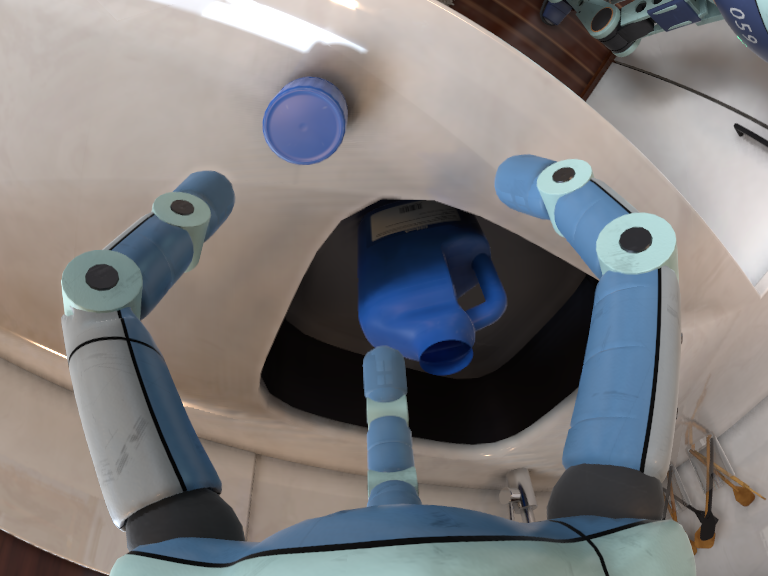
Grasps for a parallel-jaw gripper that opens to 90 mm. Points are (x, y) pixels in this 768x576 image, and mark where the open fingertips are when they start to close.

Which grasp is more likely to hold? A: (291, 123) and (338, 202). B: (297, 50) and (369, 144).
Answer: B

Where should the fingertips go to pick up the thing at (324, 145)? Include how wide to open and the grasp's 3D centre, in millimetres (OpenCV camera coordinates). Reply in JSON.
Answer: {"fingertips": [[260, 95], [356, 136]], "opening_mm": 78, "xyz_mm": [-55, -126, 266]}

